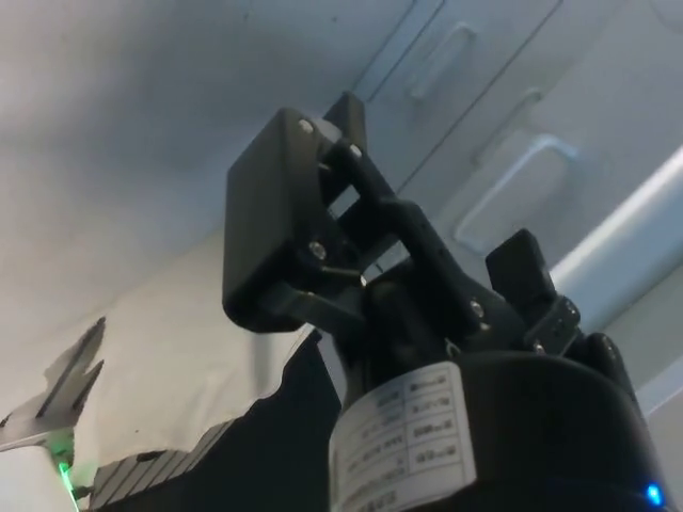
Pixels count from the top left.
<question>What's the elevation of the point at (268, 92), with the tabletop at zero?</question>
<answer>roughly 0.0 centimetres</answer>
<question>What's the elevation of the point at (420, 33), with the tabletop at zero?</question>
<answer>roughly 2.3 centimetres</answer>
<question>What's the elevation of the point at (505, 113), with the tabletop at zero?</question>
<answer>roughly 12.4 centimetres</answer>
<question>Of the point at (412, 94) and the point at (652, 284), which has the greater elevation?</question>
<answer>the point at (652, 284)</answer>
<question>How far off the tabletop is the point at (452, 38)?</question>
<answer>roughly 5.0 centimetres</answer>
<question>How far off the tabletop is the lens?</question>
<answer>roughly 31.2 centimetres</answer>
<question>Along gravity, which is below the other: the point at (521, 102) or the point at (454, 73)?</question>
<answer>the point at (454, 73)</answer>
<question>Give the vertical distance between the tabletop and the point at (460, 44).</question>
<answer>roughly 5.9 centimetres</answer>
